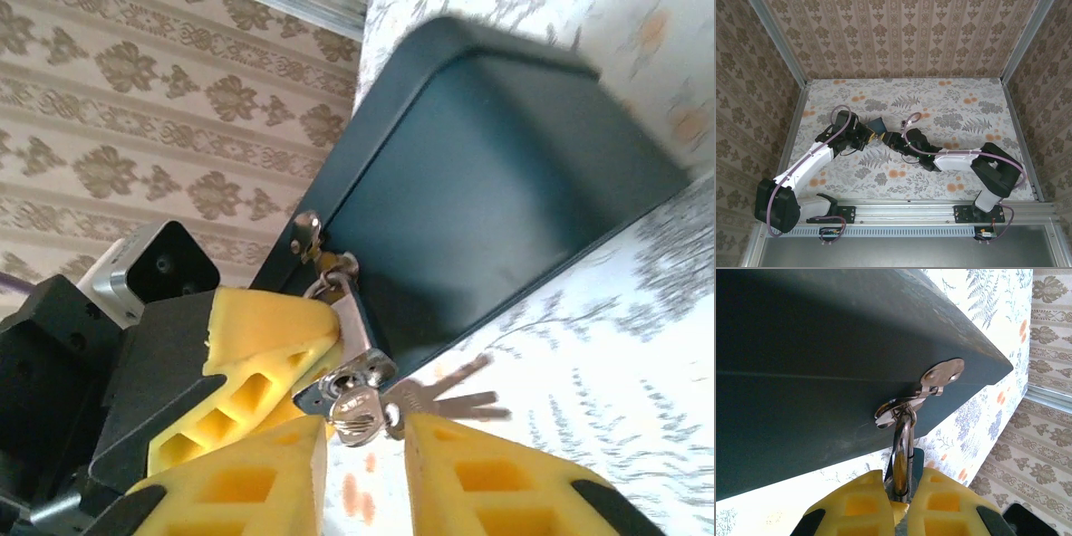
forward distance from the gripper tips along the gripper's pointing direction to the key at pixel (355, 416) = 2.1 cm
